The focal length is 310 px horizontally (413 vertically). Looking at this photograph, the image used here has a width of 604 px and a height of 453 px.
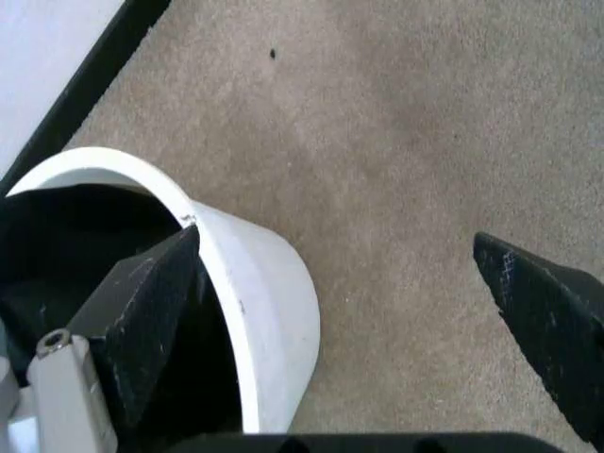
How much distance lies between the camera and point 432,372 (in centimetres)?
37.7

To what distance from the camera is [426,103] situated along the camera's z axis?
39.7cm

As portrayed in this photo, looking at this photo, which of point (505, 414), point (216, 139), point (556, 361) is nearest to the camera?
point (556, 361)

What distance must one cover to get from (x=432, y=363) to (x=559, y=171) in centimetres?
22.4

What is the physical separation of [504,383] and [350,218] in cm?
23.5

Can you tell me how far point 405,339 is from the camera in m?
0.389

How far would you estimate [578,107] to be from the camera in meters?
0.348

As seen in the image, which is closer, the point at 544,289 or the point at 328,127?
the point at 544,289

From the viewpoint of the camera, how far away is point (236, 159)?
47.2 centimetres

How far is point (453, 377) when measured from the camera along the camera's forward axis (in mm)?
370

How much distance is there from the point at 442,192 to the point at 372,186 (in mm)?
87

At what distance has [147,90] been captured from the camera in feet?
1.709

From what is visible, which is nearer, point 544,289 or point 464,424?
point 544,289

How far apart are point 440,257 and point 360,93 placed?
19.5cm

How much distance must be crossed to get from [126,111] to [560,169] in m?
0.641

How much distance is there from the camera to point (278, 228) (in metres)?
0.446

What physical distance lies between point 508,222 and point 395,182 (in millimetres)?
136

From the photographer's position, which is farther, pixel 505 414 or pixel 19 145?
pixel 19 145

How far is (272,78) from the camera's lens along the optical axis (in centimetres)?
45.9

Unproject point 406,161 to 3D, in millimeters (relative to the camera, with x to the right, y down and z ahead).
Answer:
(141, -64, 401)

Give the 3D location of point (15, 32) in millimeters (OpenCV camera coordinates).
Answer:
(-382, -196, 409)

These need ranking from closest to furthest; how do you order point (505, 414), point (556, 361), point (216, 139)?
point (556, 361)
point (505, 414)
point (216, 139)

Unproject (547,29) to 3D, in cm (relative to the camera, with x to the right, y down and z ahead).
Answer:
(29.7, -17.6, 36.0)
